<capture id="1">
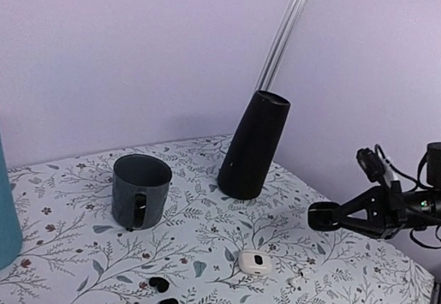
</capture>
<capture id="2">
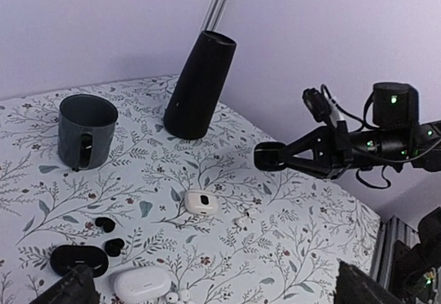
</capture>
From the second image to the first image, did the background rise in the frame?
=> no
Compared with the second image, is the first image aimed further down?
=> no
